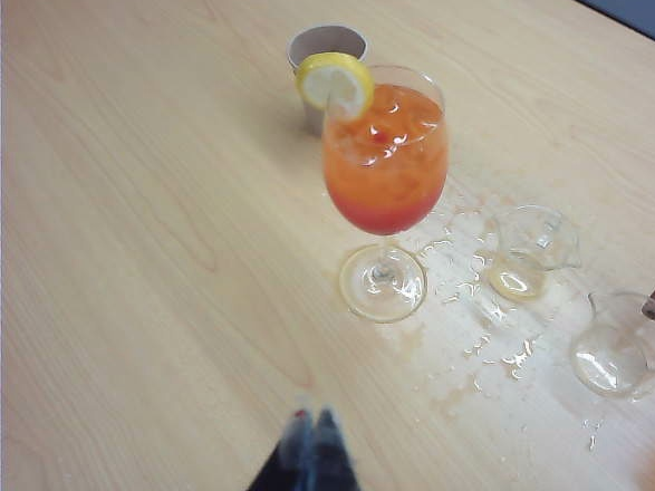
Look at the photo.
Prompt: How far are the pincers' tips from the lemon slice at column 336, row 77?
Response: 0.209 m

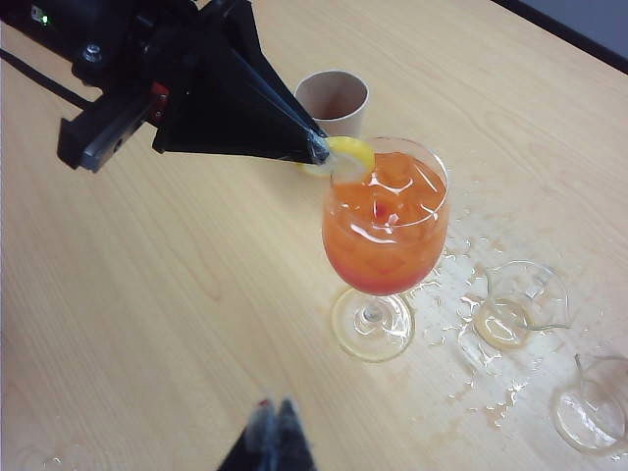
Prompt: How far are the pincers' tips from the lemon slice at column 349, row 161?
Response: 0.165 m

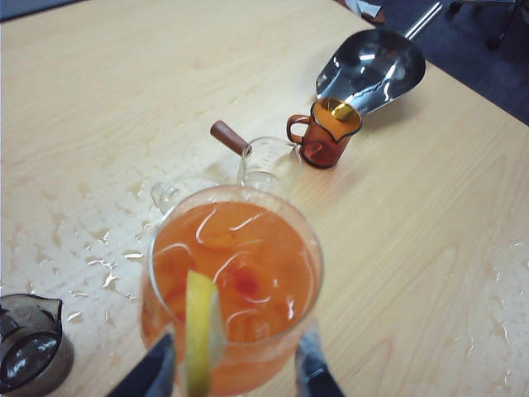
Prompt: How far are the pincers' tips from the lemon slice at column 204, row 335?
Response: 0.010 m

